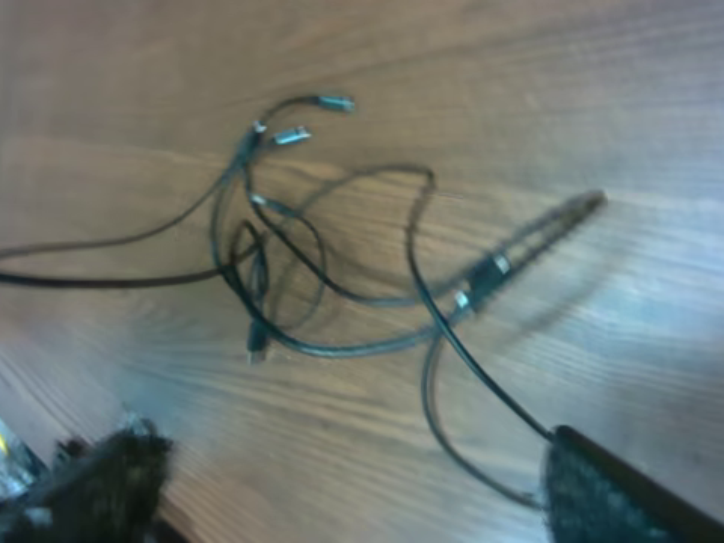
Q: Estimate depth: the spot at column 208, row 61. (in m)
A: 0.498 m
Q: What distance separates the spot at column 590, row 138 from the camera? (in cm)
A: 28.3 cm
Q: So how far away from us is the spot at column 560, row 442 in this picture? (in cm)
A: 8.9 cm
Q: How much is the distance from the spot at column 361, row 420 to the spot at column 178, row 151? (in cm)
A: 34.4 cm
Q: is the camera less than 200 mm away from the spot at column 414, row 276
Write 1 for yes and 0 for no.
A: 0
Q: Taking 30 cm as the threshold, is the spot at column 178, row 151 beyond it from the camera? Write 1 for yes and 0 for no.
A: 1
